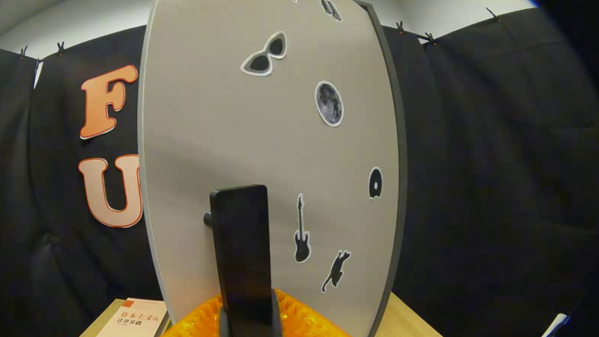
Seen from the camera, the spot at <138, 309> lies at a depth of 18.0 in.
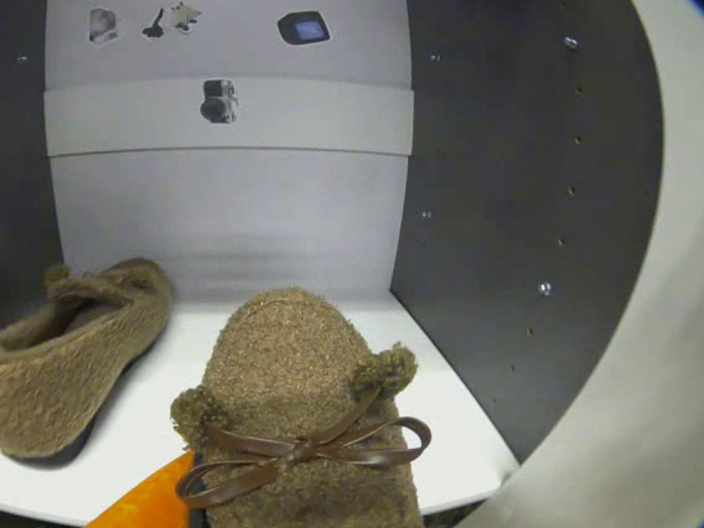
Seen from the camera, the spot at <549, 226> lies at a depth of 8.3 in.
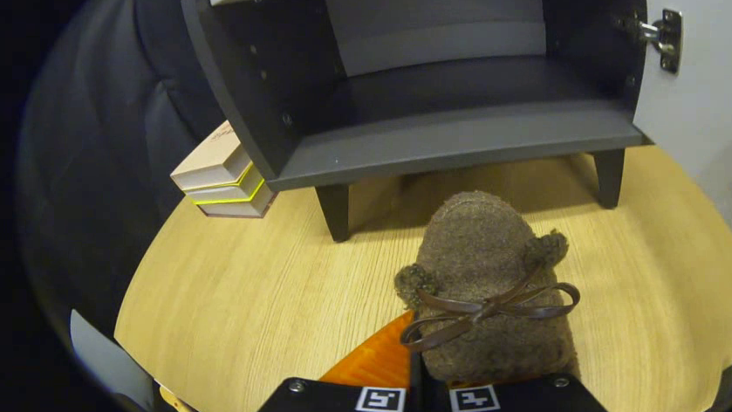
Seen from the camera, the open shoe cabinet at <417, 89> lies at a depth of 12.0 in.
